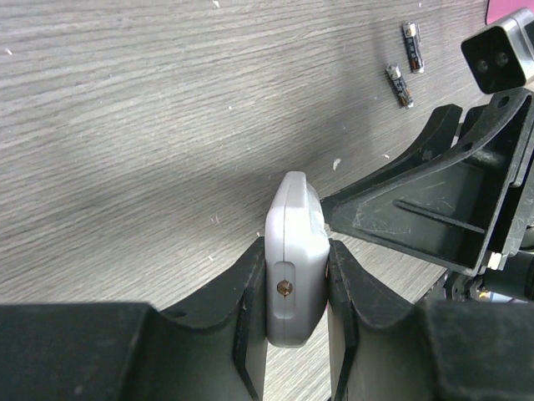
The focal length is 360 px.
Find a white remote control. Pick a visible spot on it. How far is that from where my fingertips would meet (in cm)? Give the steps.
Where the fingertips would meet: pixel (295, 246), depth ≈ 14.9 cm
White remote control: pixel (296, 242), depth ≈ 11.1 cm
Ahead = object depth - fingertip depth = 11.1 - 14.9 = -3.8 cm
Right of the fingertips ≈ 0.1 cm
Down from the fingertips ≈ -0.6 cm
Distance = sqrt(ahead^2 + right^2 + down^2) = sqrt((-3.8)^2 + 0.1^2 + (-0.6)^2) = 3.8 cm
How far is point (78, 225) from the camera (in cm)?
15.7
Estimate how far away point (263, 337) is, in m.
0.113
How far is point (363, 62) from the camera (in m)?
0.274
